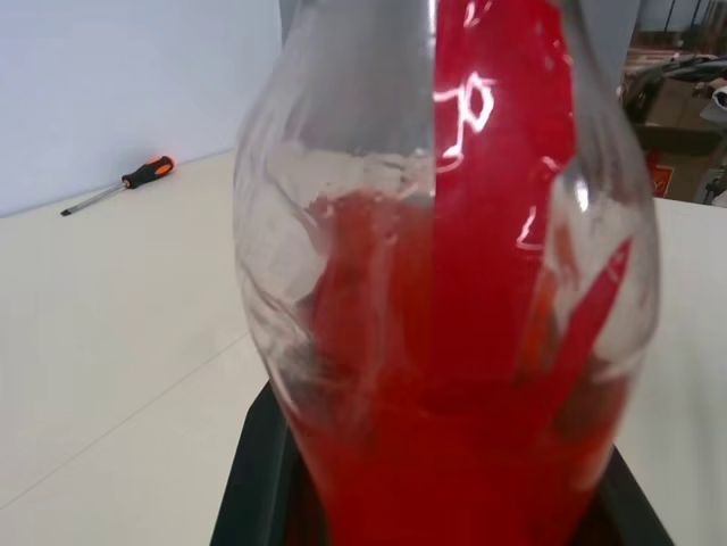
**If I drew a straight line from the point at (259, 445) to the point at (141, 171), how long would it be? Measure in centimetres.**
68.6 cm.

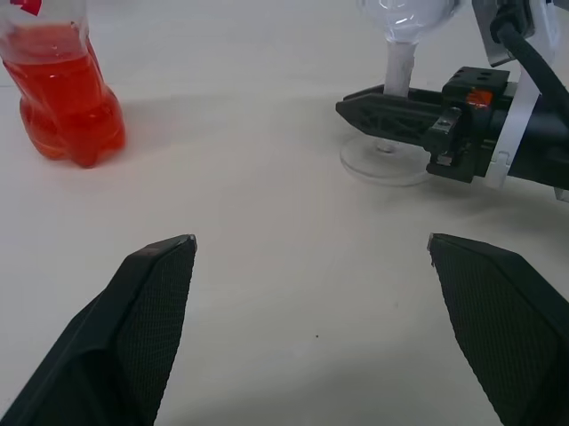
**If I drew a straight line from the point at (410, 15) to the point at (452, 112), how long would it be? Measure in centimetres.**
5.9 cm.

